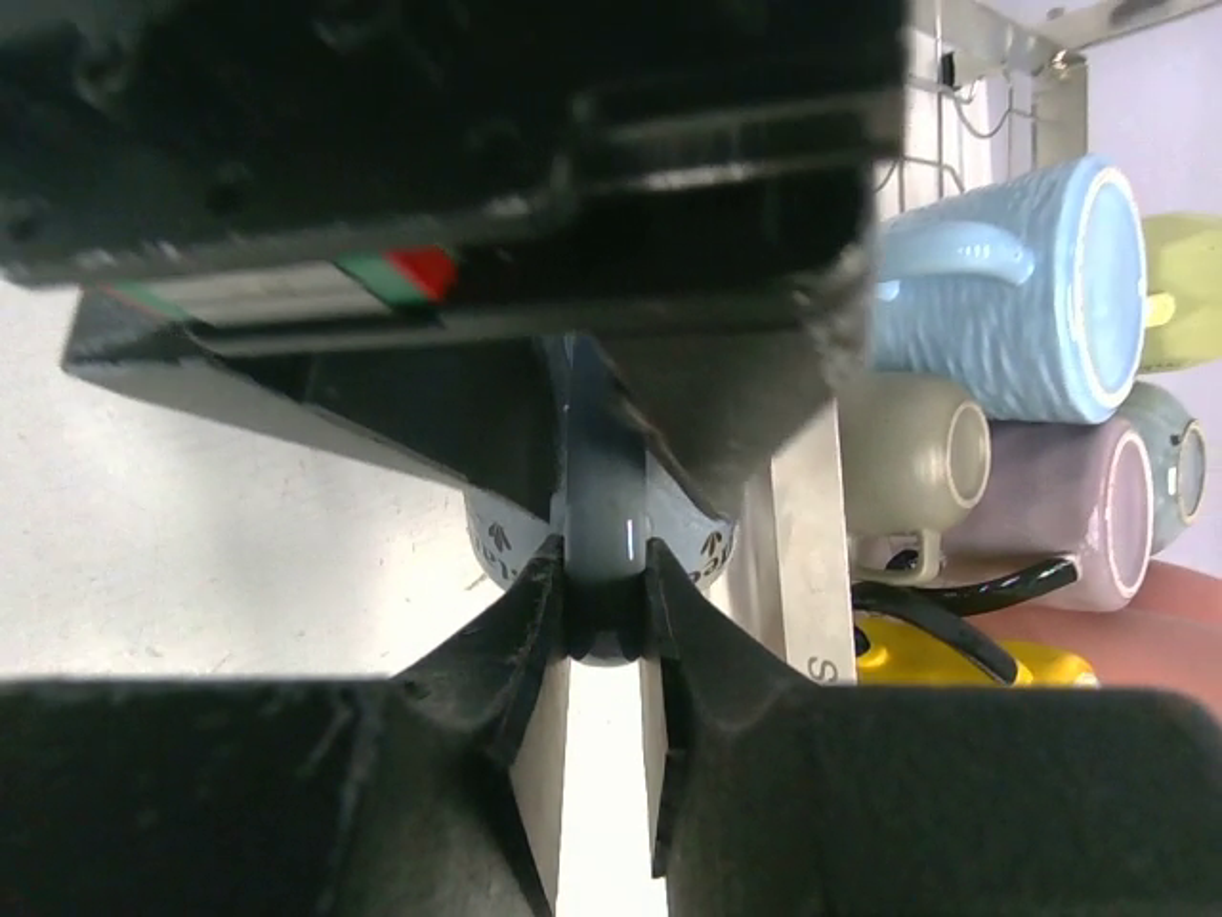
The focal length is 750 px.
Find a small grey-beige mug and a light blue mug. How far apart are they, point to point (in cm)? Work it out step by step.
Small grey-beige mug: at (913, 430), depth ≈ 25.9 cm
Light blue mug: at (1012, 285), depth ≈ 25.9 cm
Offset across the image ≈ 6.2 cm
Depth offset = 25.9 − 25.9 = 0.0 cm
Distance = √(offset across the image² + depth offset²) = √(6.2² + 0.0²) = 6.2 cm
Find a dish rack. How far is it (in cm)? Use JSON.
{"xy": [995, 86], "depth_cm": 45.0}
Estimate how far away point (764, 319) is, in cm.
5.1
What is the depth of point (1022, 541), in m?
0.296
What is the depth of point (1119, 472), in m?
0.294
